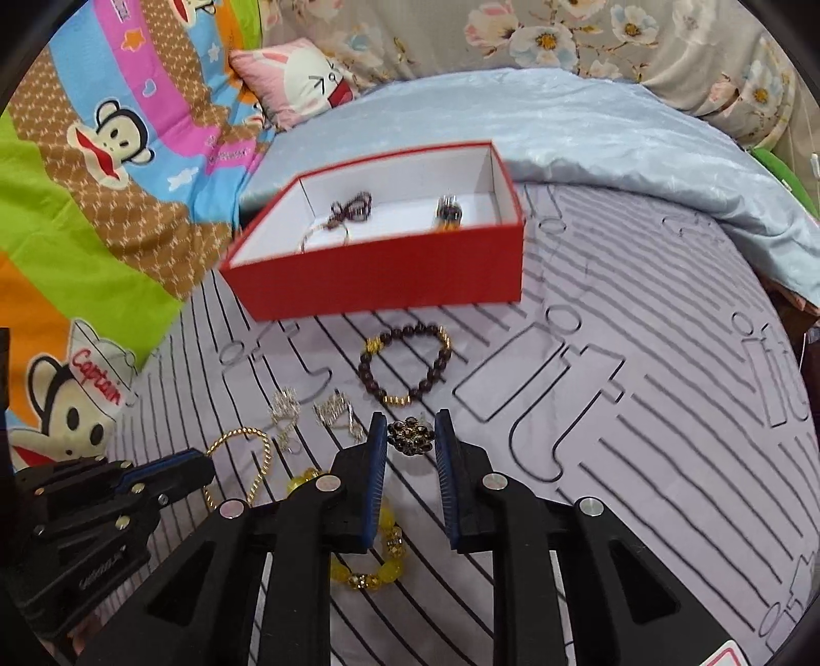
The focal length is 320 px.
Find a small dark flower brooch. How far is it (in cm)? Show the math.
Pixel: (410, 435)
Endpoints: (410, 416), (412, 456)
Apparent span = √((412 − 410)² + (456 − 416)²) = 40 px
Actual span ≈ 1.7 cm
Distance = focal length × actual span / apparent span = 320 × 1.7 / 40 = 13.6 cm
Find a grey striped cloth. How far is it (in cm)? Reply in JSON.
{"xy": [640, 410], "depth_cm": 14.9}
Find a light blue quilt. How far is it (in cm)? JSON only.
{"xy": [589, 128], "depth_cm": 36.3}
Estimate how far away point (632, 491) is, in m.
0.125
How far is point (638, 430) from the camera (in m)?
0.143
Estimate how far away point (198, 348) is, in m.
0.261
